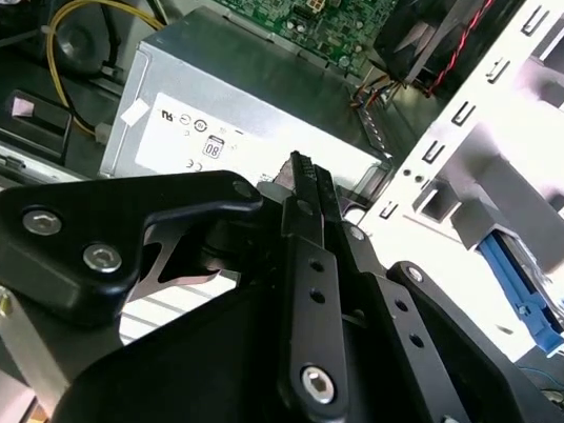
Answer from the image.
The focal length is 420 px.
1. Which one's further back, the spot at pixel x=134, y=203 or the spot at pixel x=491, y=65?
spot at pixel x=491, y=65
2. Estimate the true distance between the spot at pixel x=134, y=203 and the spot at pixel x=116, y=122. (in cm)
13.9
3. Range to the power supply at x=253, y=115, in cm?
20.7
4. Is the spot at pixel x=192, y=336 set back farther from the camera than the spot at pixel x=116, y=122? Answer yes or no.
no
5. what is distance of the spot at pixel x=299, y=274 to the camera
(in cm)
8.6
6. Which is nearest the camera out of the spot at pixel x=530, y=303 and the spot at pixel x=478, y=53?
spot at pixel x=478, y=53
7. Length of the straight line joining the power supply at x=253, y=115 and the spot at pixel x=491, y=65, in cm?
10.9
